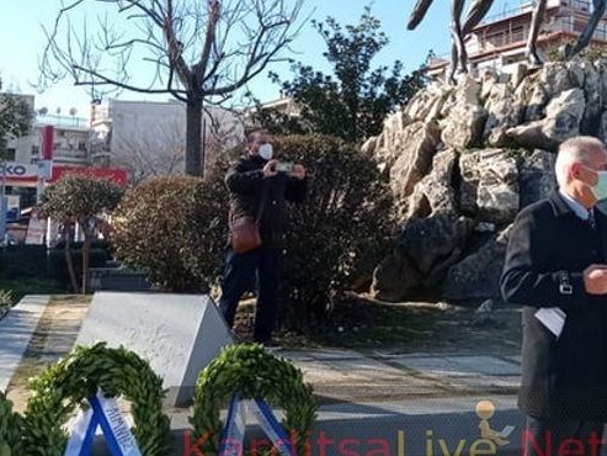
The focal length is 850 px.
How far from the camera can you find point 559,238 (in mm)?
3261

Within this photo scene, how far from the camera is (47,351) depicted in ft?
23.7

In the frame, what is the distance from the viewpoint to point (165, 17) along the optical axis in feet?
50.3

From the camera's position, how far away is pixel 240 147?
857cm

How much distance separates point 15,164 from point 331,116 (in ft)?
54.5

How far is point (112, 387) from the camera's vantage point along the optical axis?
3.96m

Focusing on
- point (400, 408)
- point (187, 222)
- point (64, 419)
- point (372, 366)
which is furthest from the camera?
point (187, 222)

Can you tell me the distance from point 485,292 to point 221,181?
10.3 ft

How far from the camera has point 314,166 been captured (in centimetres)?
817

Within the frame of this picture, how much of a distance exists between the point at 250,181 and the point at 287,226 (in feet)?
3.56

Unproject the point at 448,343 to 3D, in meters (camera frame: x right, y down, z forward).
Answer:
(1.31, 1.04, 7.68)

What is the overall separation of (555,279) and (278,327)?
16.9 feet

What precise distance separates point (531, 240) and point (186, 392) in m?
2.44

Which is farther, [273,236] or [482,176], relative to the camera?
[482,176]

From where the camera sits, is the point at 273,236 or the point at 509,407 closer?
the point at 509,407

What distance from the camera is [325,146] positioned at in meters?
8.29

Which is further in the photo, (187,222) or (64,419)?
(187,222)

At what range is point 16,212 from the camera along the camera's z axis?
43.2 m

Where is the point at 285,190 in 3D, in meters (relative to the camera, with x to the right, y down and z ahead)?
(-0.15, -0.31, 7.03)

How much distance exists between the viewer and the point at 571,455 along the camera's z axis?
131 inches

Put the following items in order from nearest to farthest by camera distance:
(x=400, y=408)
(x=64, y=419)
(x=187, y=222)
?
(x=64, y=419), (x=400, y=408), (x=187, y=222)

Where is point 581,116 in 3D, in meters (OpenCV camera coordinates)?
(3.41, -1.36, 10.15)

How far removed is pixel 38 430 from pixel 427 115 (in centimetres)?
910
